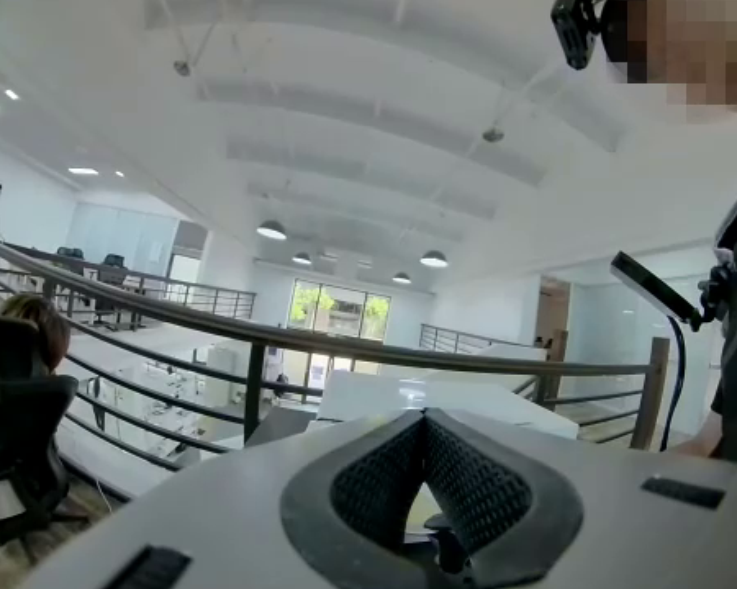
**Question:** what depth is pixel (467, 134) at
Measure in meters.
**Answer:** 2.961

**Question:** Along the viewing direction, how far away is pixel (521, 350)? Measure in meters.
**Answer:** 2.911

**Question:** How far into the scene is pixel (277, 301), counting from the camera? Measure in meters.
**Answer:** 6.983

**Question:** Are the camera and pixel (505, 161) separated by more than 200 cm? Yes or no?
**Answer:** Yes.

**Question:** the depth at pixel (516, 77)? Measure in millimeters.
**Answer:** 1676

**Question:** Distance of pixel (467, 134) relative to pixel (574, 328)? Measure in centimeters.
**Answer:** 421.3

